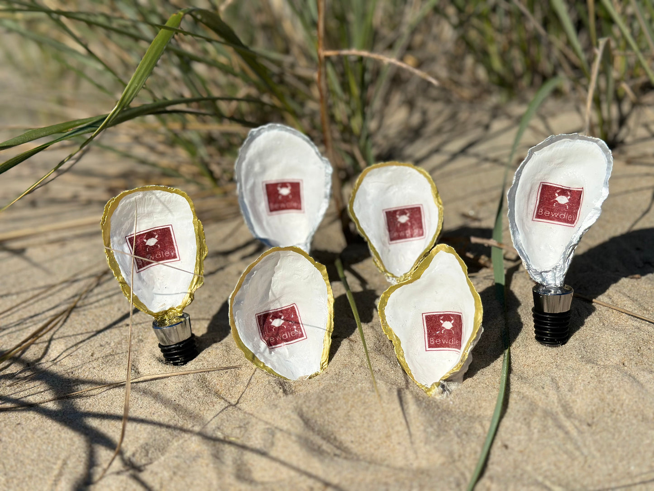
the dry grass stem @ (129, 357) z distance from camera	16.2 in
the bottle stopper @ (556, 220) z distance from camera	17.8 in
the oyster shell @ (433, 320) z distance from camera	17.3 in
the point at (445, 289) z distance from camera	17.5 in
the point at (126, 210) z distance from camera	17.9 in
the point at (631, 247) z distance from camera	20.7 in
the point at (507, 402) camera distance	16.4 in
